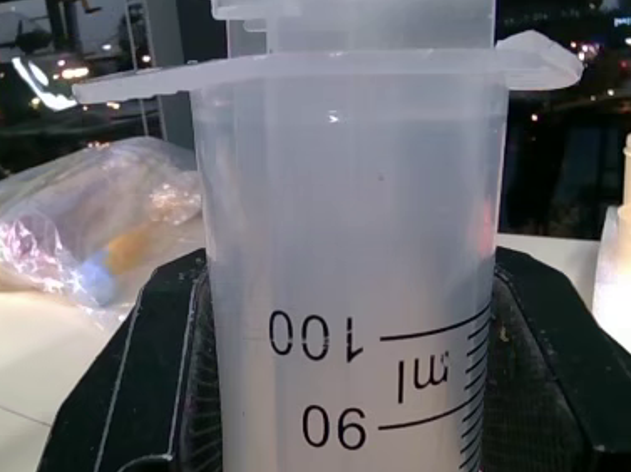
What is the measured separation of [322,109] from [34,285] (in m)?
0.52

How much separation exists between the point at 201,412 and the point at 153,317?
0.042ft

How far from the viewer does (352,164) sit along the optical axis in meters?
0.07

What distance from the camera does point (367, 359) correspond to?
7.0 cm

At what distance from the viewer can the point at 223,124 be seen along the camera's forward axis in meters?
0.07

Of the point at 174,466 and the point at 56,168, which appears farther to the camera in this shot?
the point at 56,168

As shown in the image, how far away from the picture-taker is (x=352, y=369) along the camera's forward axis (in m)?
0.07

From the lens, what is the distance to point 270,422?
0.07 m

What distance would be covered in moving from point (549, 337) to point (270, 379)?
0.03 m

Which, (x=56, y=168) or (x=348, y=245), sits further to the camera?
(x=56, y=168)

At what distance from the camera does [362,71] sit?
6.4 centimetres

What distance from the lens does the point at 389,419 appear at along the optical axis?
7.1cm

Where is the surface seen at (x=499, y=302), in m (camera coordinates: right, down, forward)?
(0.022, 0.008, 0.080)

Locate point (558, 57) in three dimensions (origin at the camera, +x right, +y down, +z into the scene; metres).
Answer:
(0.026, -0.020, 0.075)

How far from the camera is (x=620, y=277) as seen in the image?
0.35 metres

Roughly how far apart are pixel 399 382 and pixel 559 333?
18mm

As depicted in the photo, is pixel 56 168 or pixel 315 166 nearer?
pixel 315 166

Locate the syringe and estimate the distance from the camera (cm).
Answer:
[345,350], 6.9 cm
